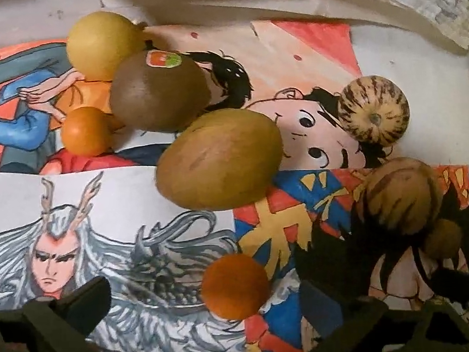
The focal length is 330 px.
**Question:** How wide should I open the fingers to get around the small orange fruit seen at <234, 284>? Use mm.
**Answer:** 33 mm

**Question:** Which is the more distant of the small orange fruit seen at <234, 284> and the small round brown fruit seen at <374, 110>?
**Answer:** the small round brown fruit

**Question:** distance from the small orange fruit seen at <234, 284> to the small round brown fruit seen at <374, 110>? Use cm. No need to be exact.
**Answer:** 15 cm

